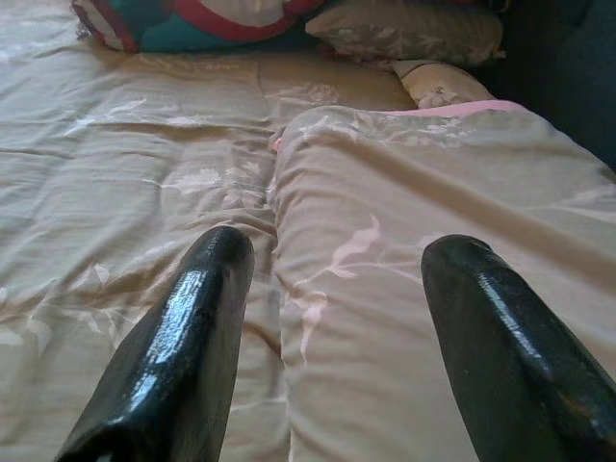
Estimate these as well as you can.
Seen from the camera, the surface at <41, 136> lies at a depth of 22 inches.
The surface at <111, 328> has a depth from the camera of 14 inches.
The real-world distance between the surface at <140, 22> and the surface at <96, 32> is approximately 4 inches.
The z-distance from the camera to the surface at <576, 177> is 15 inches.
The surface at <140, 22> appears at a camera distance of 29 inches.
